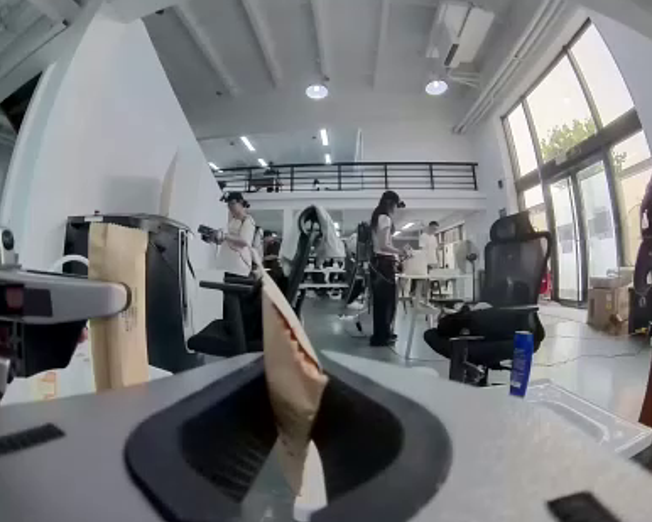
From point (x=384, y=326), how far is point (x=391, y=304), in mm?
239 millimeters

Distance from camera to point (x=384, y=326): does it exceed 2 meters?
Yep

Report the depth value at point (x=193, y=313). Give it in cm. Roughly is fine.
144 centimeters

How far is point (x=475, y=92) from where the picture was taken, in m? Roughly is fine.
4.93 meters

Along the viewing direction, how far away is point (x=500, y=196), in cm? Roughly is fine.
494 centimeters

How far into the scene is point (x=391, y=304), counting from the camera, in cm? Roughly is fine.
263 centimeters

